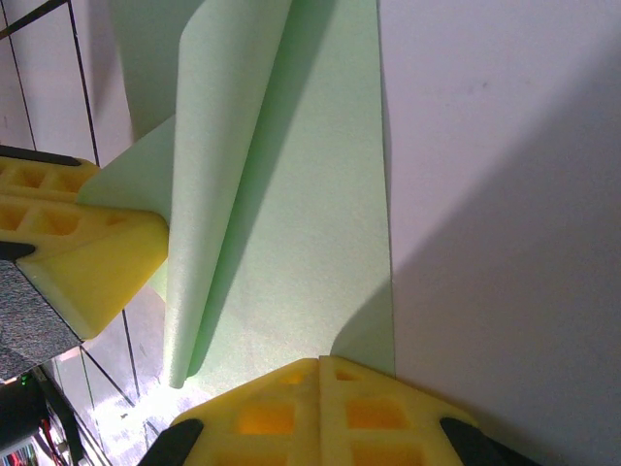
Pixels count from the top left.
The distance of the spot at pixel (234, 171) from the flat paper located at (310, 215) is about 2.0 cm.
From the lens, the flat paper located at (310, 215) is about 8.5 cm away.
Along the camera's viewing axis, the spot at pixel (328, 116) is 7.5 cm out.
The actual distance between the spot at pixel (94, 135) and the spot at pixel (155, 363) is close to 10.5 cm.
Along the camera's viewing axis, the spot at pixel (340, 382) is 7.6 cm out.
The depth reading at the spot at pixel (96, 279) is 10.7 cm.
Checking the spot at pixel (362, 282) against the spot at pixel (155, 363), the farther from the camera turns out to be the spot at pixel (155, 363).
